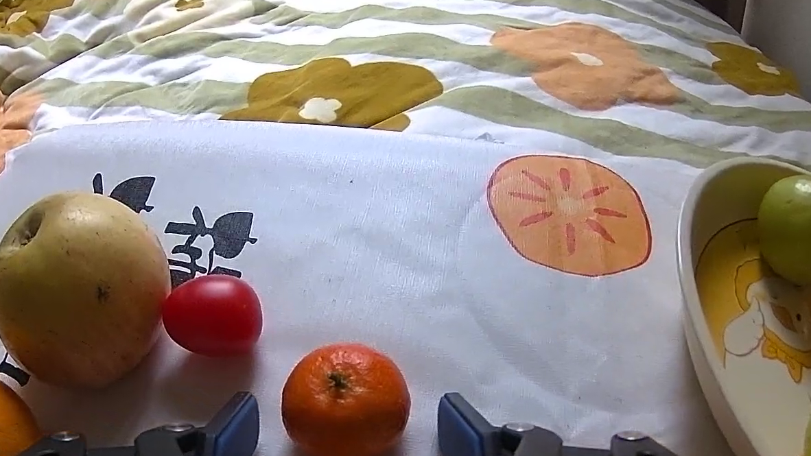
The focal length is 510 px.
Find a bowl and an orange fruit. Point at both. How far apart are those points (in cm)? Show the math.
Bowl: pixel (774, 345), depth ≈ 16.2 cm
Orange fruit: pixel (346, 398), depth ≈ 14.6 cm
Difference across the image ≈ 18.5 cm
Depth difference = 16.2 − 14.6 = 1.6 cm
Distance = √(difference across the image² + depth difference²) = √(18.5² + 1.6²) = 18.6 cm
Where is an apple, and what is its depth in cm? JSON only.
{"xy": [80, 273], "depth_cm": 15.0}
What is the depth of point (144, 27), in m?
0.819
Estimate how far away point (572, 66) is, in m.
0.642
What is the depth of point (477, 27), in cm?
72.5
